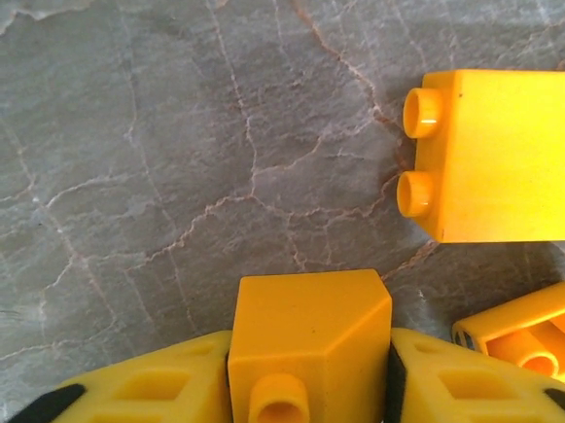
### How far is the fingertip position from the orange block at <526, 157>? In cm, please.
about 6.3 centimeters

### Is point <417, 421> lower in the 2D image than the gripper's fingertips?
yes

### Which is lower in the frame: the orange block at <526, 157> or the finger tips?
the finger tips

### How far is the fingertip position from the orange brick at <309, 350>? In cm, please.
about 3.0 centimeters

